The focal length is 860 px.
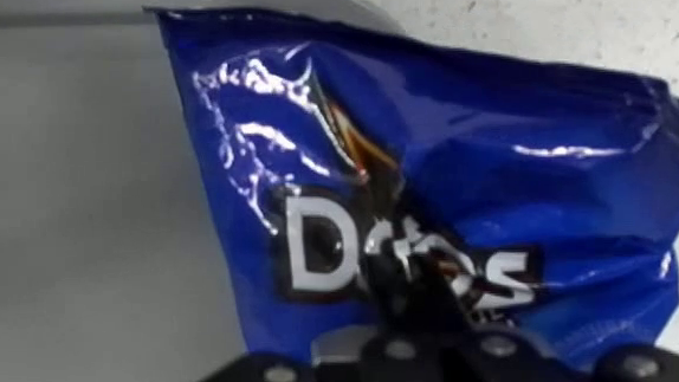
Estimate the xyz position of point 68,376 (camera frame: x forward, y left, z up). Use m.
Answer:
(0.335, 0.109, -0.075)

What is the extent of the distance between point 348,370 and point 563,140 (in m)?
0.057

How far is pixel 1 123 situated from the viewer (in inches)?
10.92

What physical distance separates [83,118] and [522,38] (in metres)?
0.141

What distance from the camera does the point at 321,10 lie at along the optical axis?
9.63 inches

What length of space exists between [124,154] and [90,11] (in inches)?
2.21

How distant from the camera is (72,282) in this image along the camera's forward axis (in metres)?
0.311

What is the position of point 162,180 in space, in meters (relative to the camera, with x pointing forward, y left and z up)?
(0.291, 0.061, 0.004)

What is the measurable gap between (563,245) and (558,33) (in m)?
0.129

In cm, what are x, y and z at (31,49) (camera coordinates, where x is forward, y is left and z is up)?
(26.5, 9.7, 4.5)

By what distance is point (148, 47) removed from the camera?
0.872 ft

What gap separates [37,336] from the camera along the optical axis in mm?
324

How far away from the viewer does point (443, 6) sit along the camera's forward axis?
265mm

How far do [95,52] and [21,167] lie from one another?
5.2 centimetres

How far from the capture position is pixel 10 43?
26.3 cm

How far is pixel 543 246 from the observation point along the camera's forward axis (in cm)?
15.8

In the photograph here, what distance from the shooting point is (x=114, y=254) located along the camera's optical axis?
30.5 cm

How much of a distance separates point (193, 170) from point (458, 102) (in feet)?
0.499
